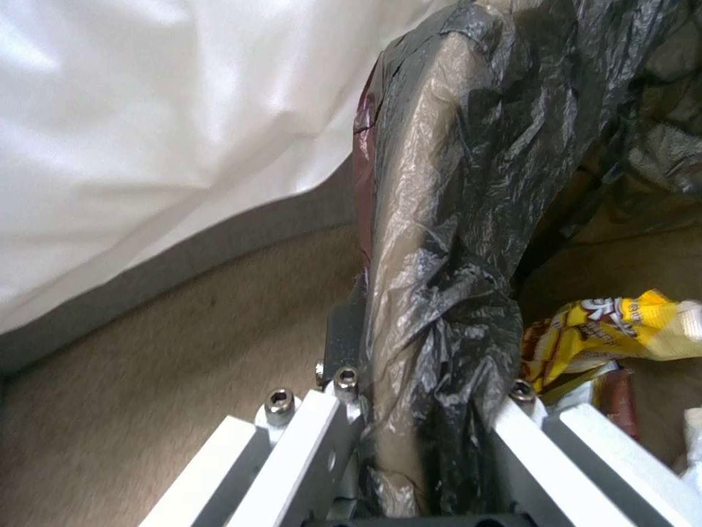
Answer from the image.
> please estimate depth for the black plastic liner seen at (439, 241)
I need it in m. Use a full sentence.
The distance from the camera to the black plastic liner seen at (439, 241) is 0.089 m.
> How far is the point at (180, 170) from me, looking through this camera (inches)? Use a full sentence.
From the lens, the point at (180, 170) is about 10.1 in away.
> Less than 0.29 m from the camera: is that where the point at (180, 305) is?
No.
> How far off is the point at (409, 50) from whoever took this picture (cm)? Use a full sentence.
Along the camera's viewing axis, the point at (409, 50) is 11.5 cm out.
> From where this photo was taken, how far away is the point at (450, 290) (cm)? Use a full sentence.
The point at (450, 290) lies at roughly 9.0 cm from the camera.
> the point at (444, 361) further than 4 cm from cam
Yes.
